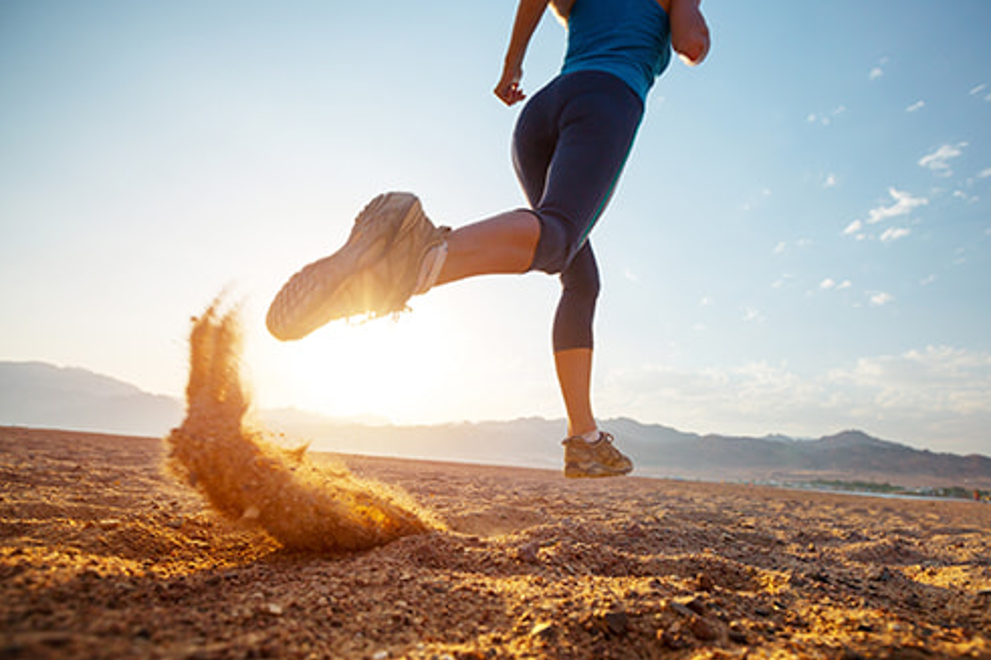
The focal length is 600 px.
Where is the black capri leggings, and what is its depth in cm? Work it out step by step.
Pixel: (574, 182)
Edges: (564, 350), (582, 71)
Apparent size = sqrt((582 - 564)^2 + (350 - 71)^2) = 280 px
True size: about 64.0 cm
Distance from the camera = focal length * true size / apparent size = 600 * 64.0 / 280 = 137.1 cm
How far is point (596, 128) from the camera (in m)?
1.352
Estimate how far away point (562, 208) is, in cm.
127.5
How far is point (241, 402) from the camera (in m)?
1.178
